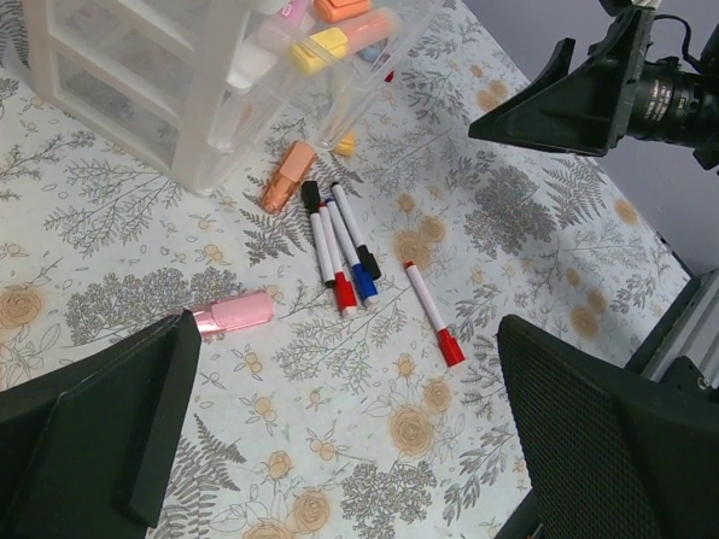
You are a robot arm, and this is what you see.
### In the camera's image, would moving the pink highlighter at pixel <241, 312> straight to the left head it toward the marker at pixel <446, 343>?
no

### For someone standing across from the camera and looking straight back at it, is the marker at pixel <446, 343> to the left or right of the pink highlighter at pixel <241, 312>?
left

